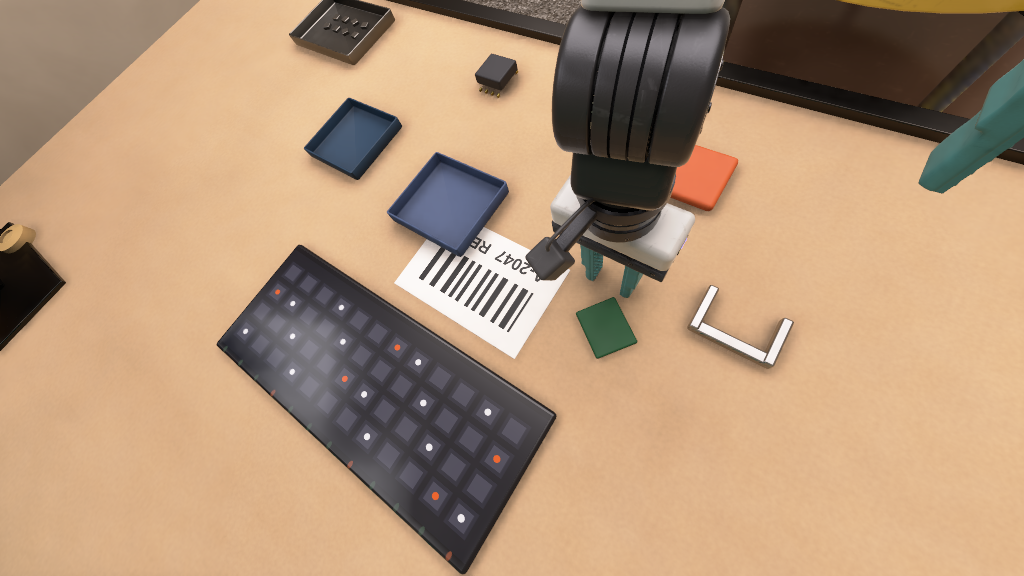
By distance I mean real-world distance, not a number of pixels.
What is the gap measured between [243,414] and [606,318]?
18.79 inches

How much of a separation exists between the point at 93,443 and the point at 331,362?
0.367 meters

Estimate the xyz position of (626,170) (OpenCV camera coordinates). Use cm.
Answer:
(7.1, -7.3, 23.4)

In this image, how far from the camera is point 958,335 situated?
364 mm

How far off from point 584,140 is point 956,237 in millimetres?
474

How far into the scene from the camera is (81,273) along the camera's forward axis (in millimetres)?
644

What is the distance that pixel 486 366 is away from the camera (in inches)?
17.53

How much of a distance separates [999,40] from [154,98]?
53.84 inches

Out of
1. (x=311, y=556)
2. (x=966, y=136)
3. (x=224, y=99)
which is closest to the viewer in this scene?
(x=966, y=136)

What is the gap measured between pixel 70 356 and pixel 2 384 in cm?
12.3

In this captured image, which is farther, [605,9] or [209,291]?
[209,291]

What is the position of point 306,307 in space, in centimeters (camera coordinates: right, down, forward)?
(-28.2, 2.7, 51.4)

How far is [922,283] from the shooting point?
0.386 meters

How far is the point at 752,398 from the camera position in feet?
1.244

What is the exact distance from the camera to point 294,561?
1.342 feet

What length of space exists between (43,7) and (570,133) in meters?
2.422

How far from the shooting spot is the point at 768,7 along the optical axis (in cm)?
69.5

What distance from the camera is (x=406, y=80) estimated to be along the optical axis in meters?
0.659

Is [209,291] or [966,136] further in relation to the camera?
[209,291]

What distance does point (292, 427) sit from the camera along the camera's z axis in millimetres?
466

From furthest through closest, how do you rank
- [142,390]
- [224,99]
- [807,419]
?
[224,99] → [142,390] → [807,419]

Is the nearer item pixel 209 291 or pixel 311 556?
pixel 311 556

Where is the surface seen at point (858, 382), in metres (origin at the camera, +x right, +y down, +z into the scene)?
(0.338, 0.092, 0.366)
